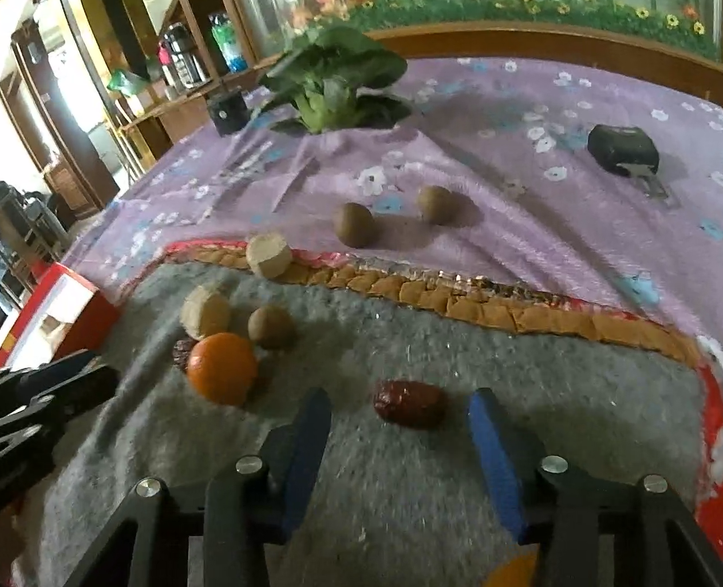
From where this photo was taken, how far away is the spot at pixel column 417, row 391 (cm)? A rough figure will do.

12 cm.

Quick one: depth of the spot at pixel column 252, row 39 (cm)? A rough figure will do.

117 cm.

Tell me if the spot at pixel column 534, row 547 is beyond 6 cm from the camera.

Yes.

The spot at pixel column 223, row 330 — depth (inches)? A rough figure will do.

7 in.

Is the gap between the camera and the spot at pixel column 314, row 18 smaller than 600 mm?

No.

